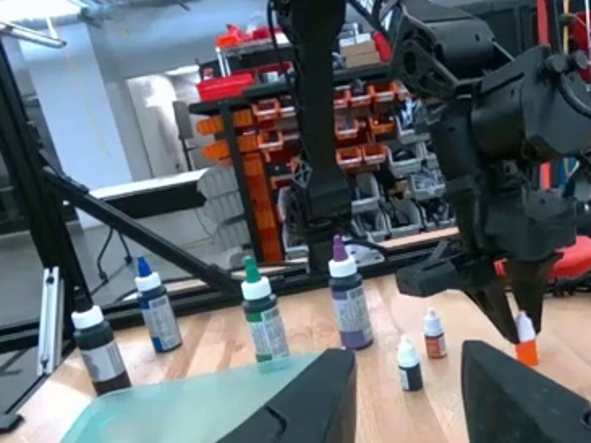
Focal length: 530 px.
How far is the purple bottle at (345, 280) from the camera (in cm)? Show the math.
True size ≈ 12.0 cm
Edge pixels: (336, 236), (359, 349)
Size in pixels = √((359 − 336)² + (349 − 236)²) = 115 px
Depth = focal length × true size ÷ size in pixels = 530 × 12.0 ÷ 115 = 55.3 cm
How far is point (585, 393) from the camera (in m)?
0.401
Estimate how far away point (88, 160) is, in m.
4.623
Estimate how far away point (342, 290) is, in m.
0.536
